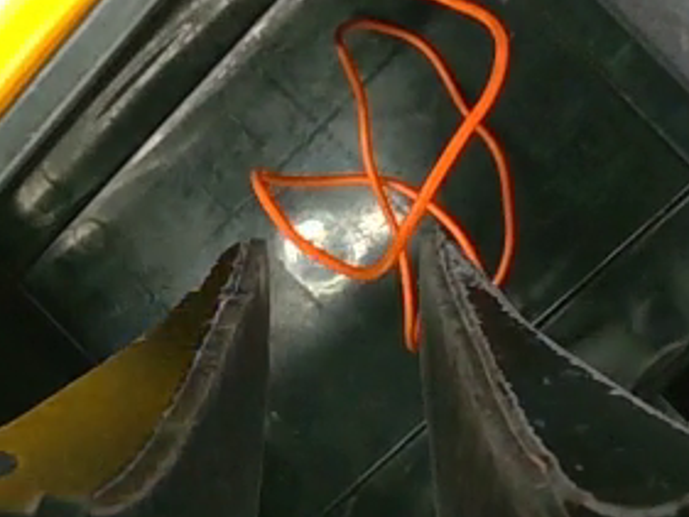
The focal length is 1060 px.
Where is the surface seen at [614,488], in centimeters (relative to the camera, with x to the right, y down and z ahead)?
(1.7, 1.5, 6.9)

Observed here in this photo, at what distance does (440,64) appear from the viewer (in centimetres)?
24.2

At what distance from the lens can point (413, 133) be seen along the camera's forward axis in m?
0.25

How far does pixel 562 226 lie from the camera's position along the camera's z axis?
24.8 cm

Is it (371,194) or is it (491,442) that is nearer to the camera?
(491,442)

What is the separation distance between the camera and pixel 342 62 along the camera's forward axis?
0.25 meters

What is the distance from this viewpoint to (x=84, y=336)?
272mm

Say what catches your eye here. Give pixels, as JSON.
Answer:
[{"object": "orange cable", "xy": [398, 138]}]

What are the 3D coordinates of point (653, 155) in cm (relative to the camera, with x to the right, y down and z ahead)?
(7.0, -2.4, 23.9)

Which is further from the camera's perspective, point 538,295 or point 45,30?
point 538,295

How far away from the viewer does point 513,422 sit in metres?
0.09

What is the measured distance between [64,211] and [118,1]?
0.336 feet

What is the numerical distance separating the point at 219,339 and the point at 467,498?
0.03 metres

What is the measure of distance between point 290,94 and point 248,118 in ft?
0.04

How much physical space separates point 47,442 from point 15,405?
0.18m

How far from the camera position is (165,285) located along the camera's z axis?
0.887 ft

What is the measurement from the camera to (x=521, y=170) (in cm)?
24.6

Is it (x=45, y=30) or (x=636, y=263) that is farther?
(x=636, y=263)
